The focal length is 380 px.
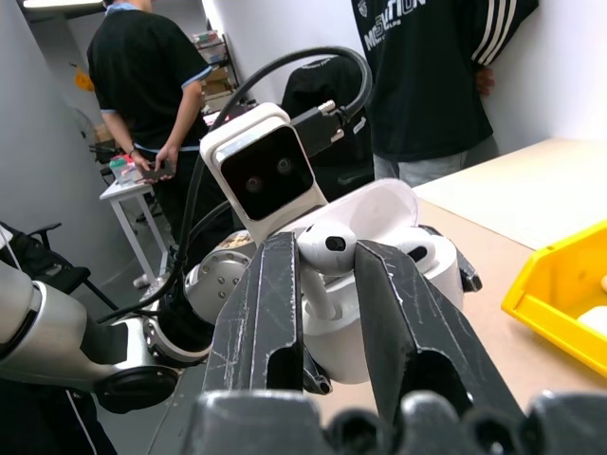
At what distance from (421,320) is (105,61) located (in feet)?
5.04

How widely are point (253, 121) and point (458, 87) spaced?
0.88 m

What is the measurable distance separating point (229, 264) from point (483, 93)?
100.1 cm

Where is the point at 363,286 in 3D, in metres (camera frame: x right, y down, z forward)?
(0.016, 0.015, 0.090)

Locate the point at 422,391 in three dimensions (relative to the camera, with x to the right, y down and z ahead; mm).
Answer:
(21, 29, 63)

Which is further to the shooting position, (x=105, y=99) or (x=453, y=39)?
(x=105, y=99)

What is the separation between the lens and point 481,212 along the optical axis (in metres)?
0.63

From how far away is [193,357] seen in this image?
31.9 cm

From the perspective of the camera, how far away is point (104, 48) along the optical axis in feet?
4.22

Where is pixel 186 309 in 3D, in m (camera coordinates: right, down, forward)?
(-0.088, 0.067, 0.294)

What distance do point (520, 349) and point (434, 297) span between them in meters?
0.34

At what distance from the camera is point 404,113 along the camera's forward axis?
0.97 metres

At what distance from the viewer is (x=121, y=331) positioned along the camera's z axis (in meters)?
0.32

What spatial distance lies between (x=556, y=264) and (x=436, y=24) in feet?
2.37

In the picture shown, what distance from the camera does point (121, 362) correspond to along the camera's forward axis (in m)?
0.31

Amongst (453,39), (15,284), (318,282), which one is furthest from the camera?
(453,39)

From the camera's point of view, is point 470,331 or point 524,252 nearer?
point 470,331

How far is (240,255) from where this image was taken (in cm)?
26.8

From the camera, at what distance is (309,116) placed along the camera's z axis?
0.19 metres

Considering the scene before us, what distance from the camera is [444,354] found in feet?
0.20

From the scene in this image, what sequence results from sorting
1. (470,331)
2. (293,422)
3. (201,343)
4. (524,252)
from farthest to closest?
1. (524,252)
2. (201,343)
3. (470,331)
4. (293,422)

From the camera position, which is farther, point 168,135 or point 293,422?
point 168,135

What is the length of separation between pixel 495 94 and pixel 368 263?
43.12 inches
